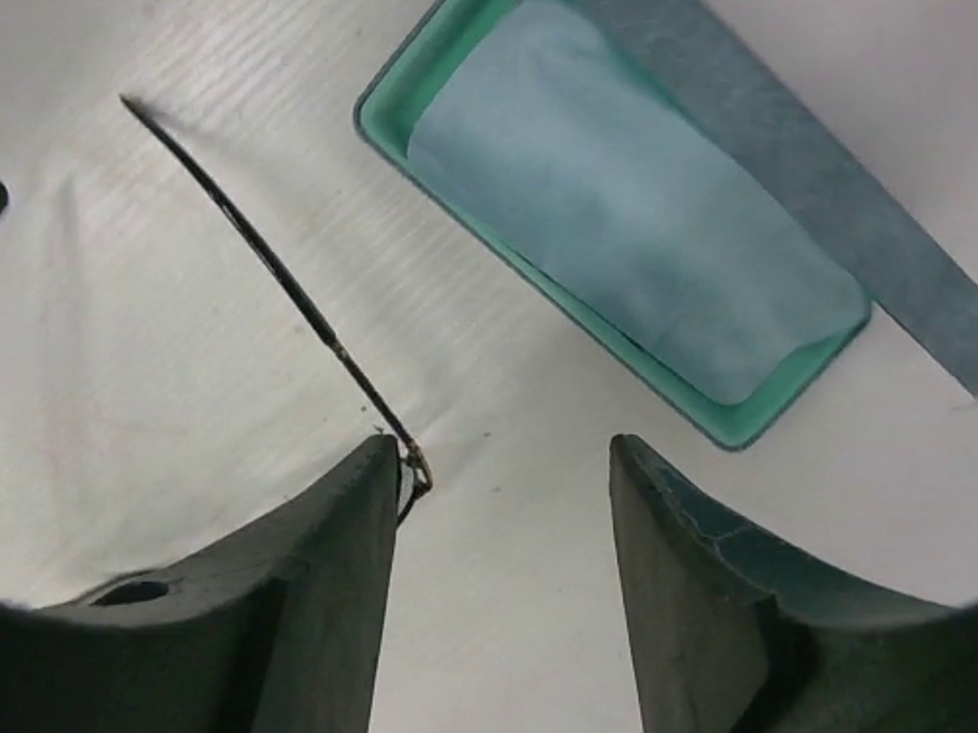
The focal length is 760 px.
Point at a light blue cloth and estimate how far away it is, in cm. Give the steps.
Position in the image: (546, 138)
Opposite edges: (464, 61), (776, 363)
Span in the image = sqrt((776 - 464)^2 + (363 - 61)^2) = 434 px
Real span ≈ 13.7 cm
Distance from the camera = focal length * real span / span in the image = 760 * 13.7 / 434 = 24.0 cm
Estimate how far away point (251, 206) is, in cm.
23.2
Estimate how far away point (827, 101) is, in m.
0.233
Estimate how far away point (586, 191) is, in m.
0.228
